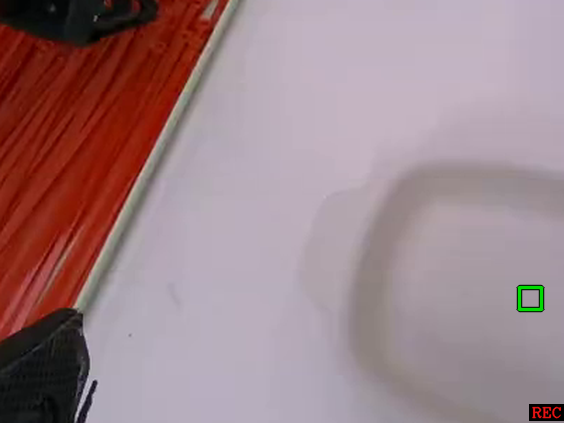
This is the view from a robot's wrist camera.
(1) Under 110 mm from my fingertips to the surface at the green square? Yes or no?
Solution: No.
